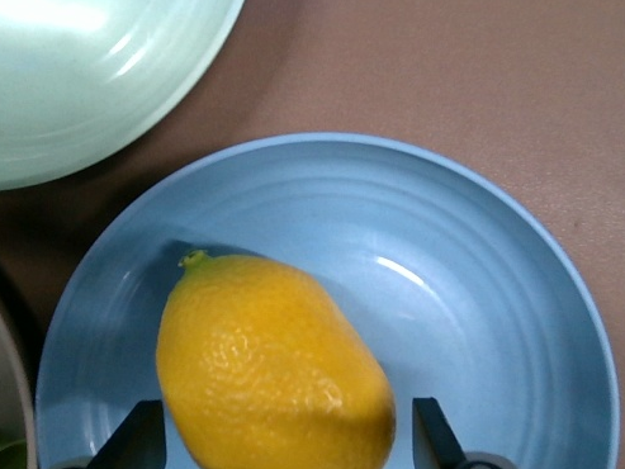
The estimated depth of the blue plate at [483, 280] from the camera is 167 mm.
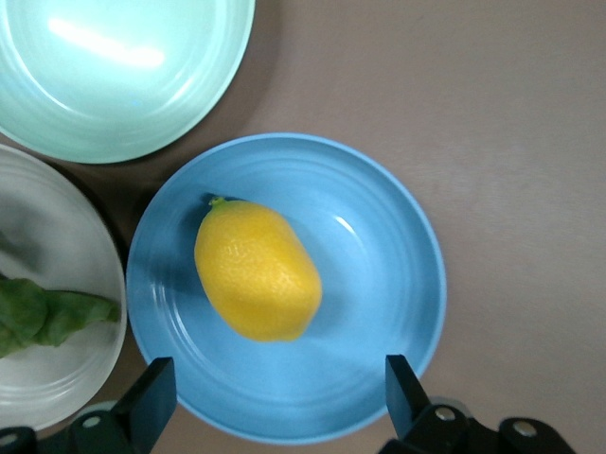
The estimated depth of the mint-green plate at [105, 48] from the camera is 227 mm.
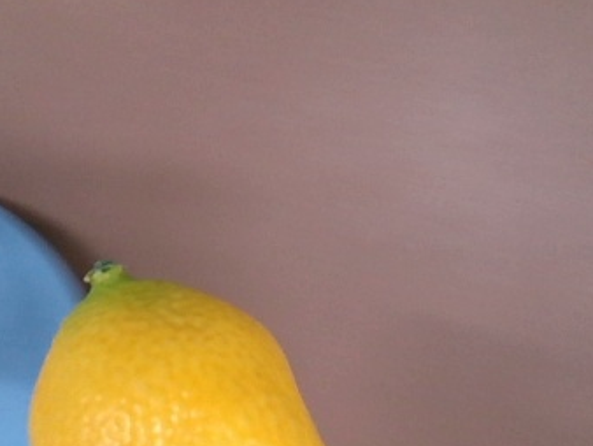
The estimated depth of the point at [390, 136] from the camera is 333 mm.
